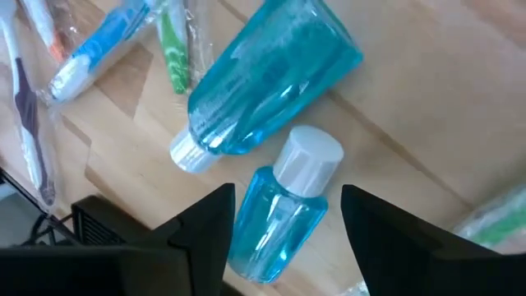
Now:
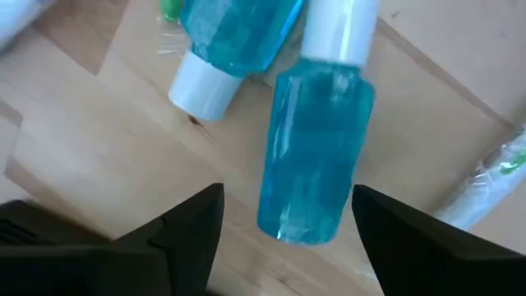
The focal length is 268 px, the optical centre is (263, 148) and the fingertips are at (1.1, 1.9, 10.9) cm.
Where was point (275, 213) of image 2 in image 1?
[244, 258]
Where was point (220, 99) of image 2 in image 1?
[204, 163]
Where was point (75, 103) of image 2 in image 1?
[121, 136]
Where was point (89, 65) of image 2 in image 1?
[127, 111]
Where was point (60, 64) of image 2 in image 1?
[110, 109]
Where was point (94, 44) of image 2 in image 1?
[128, 97]
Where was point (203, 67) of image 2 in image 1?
[192, 142]
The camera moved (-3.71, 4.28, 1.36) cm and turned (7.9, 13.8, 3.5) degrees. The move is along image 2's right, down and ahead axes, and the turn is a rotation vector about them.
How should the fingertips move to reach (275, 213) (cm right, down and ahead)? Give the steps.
Match in image 1: (244, 258)
Lens distortion: small
With the camera's turn undone = (244, 258) rotated by (-7.9, -13.8, -3.5) degrees = (182, 314)
Parallax in y = 314 - 213 = 101 px
Pixels from centre = 314 - 148 = 166 px
Depth = (focal length * move down - pixels from centre * move ahead) / parallax = (268 * 4.28 - 166 * 1.36) / 101 = (1147.04 - 225.76) / 101 = 921.28 / 101 = 9.1 cm
Right of the camera = (x - centre x) * depth / focal length = (275 - 263) * 9.1 / 268 = 0.4 cm
Down from the camera = (y - centre y) * depth / focal length = (213 - 148) * 9.1 / 268 = 2.2 cm
From the fingertips = (right, down, depth) - fingertips = (0.4, 2.2, 9.1) - (1.1, 1.9, 10.9) = (-0.7, 0.3, -1.8) cm
Between the fingers? yes
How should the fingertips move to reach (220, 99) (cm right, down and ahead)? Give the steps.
Match in image 1: (204, 163)
Lens distortion: small
With the camera's turn undone = (204, 163) rotated by (-7.9, -13.8, -3.5) degrees = (131, 210)
Parallax in y = 210 - 99 = 111 px
Pixels from centre = 210 - 148 = 62 px
Depth = (focal length * move down - pixels from centre * move ahead) / parallax = (268 * 4.28 - 62 * 1.36) / 111 = (1147.04 - 84.32) / 111 = 1062.72 / 111 = 9.6 cm
Right of the camera = (x - centre x) * depth / focal length = (220 - 263) * 9.6 / 268 = -1.5 cm
Down from the camera = (y - centre y) * depth / focal length = (99 - 148) * 9.6 / 268 = -1.8 cm
From the fingertips = (right, down, depth) - fingertips = (-1.5, -1.8, 9.6) - (1.1, 1.9, 10.9) = (-2.6, -3.7, -1.3) cm
Between the fingers? no
